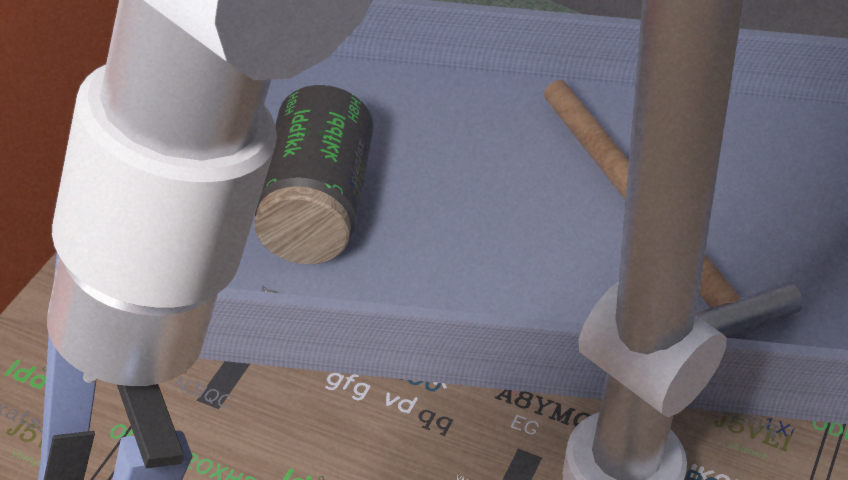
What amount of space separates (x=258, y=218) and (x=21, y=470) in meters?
0.273

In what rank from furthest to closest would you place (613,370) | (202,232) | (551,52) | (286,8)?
(551,52)
(613,370)
(202,232)
(286,8)

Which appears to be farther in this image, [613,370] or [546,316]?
[546,316]

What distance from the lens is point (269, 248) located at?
1.228m

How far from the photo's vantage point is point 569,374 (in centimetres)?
114.1

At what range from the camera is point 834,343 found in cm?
120.5

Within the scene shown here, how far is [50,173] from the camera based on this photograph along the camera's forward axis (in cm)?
167.8

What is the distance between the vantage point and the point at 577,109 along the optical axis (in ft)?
4.469

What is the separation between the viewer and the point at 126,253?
0.476 m

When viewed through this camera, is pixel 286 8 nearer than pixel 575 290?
Yes

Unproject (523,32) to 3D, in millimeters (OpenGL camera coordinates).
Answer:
(94, 196, -1398)

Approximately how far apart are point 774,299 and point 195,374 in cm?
47.0

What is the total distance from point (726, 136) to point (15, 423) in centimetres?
69.0

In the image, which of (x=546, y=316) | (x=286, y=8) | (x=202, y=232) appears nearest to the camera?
(x=286, y=8)

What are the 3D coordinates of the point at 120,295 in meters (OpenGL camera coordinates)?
(-0.100, -0.018, -0.487)

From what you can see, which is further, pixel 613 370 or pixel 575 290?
pixel 575 290

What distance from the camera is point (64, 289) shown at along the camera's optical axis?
1.665ft

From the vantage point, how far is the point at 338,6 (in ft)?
1.428

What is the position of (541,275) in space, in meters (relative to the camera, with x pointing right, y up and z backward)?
(0.099, -0.030, -1.246)

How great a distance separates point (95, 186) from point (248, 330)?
0.681 metres

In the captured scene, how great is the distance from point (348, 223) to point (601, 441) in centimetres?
29.1

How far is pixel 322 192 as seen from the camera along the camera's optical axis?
3.916 feet

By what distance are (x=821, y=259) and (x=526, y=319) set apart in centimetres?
31.2
